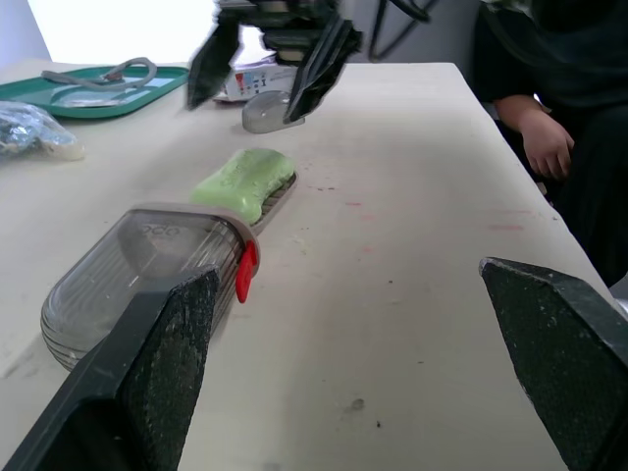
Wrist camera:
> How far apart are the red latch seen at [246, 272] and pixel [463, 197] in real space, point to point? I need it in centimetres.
15.8 centimetres
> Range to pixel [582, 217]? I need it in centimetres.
71.6 centimetres
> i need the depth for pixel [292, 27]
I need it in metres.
0.239 metres
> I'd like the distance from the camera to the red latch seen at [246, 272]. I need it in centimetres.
17.7 centimetres
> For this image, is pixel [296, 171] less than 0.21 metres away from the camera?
no
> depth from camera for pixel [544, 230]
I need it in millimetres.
224 millimetres
